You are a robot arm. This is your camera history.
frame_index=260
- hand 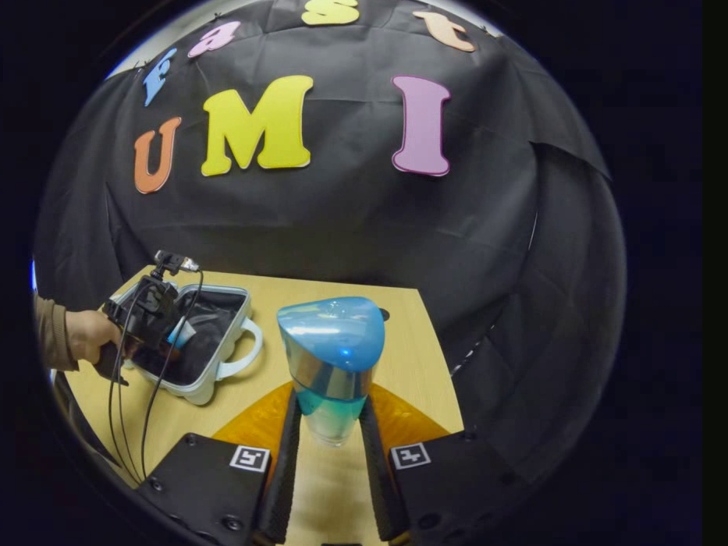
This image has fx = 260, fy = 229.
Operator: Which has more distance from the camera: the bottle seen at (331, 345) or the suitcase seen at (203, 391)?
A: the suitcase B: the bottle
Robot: A: the suitcase
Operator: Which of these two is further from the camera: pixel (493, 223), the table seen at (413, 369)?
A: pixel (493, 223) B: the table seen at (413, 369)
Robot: A: pixel (493, 223)
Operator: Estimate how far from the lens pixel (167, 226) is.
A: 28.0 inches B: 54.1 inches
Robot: A: 28.0 inches
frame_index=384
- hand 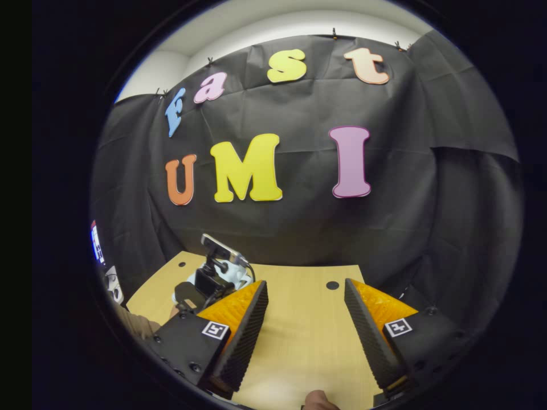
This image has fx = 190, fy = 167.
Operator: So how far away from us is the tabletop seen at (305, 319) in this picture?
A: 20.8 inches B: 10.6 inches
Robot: A: 20.8 inches
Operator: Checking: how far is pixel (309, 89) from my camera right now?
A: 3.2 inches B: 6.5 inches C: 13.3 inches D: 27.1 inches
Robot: D: 27.1 inches
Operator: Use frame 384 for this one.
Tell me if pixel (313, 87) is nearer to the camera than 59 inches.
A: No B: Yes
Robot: B: Yes
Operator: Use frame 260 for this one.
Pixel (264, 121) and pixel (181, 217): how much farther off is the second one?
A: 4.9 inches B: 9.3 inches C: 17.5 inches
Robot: A: 4.9 inches
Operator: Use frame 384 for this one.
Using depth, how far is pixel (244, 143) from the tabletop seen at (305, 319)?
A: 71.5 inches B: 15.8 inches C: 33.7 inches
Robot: C: 33.7 inches
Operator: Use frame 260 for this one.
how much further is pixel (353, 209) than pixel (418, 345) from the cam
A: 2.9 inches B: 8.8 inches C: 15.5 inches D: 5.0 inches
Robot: D: 5.0 inches
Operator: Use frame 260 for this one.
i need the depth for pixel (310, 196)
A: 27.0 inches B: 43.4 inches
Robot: A: 27.0 inches
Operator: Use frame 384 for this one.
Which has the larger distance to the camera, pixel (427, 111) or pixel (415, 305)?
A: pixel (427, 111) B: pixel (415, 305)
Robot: B: pixel (415, 305)
